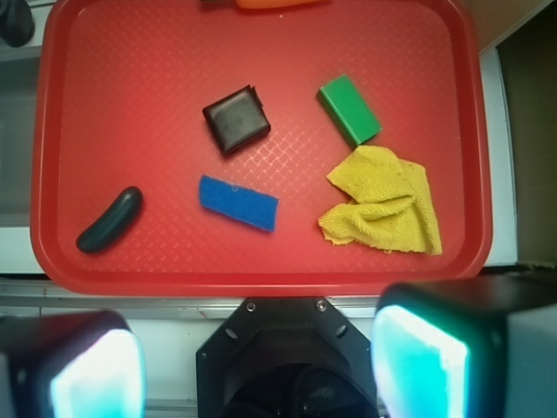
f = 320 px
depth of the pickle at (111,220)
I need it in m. Approximately 0.25 meters.
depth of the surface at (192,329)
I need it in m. Approximately 0.28 meters.
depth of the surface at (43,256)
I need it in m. Approximately 0.26 meters.
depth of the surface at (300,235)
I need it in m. Approximately 0.29 meters.
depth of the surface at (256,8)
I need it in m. Approximately 0.30 meters.
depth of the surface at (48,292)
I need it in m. Approximately 0.27 meters.
